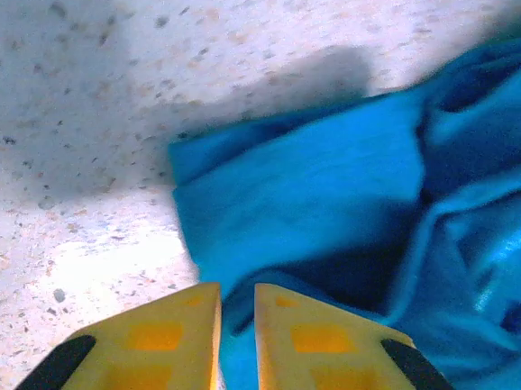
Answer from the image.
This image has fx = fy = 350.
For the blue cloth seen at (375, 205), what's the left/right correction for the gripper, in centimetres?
right by 5.2 centimetres
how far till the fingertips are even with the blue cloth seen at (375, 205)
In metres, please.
0.046 metres
